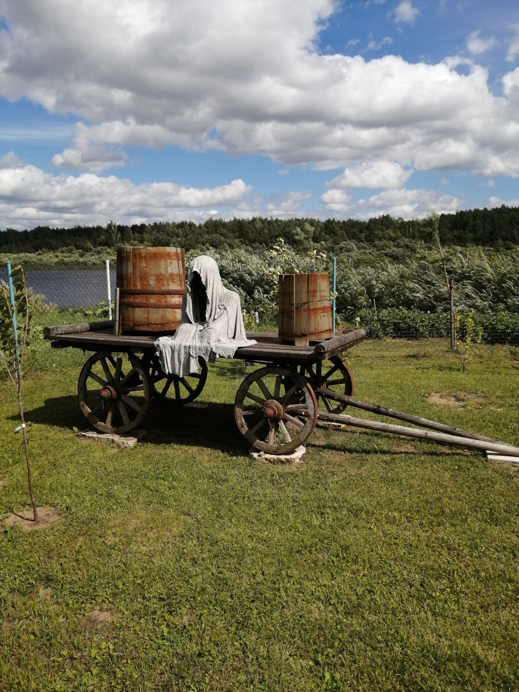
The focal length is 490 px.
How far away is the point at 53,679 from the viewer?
280 cm

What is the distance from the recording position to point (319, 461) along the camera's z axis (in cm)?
571

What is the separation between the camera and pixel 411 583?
3.52 m

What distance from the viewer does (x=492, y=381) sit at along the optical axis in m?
9.17

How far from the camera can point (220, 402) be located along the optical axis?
8156 millimetres

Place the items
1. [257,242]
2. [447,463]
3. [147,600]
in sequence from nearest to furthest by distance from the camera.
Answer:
[147,600], [447,463], [257,242]

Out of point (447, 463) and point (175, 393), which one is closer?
point (447, 463)

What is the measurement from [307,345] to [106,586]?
10.6ft

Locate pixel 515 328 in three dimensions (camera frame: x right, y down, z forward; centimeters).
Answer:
(676, -46, 1295)

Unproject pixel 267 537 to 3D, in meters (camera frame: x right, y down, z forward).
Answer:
(0.07, 1.60, 4.11)

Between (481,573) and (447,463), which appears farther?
(447,463)

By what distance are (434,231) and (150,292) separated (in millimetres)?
12657

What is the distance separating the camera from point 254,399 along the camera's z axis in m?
5.85

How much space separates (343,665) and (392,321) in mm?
13066

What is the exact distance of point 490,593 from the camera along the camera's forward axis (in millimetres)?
3395

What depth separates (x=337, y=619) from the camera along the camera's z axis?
318 cm

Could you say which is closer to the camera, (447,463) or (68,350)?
(447,463)

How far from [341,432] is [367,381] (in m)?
2.88

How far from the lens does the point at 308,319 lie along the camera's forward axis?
5.65 metres

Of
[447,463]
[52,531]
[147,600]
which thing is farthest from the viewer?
[447,463]

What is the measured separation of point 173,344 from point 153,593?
115 inches

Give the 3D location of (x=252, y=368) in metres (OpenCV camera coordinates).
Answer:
(-0.15, 0.49, 10.78)

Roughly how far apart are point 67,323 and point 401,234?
33.0 m
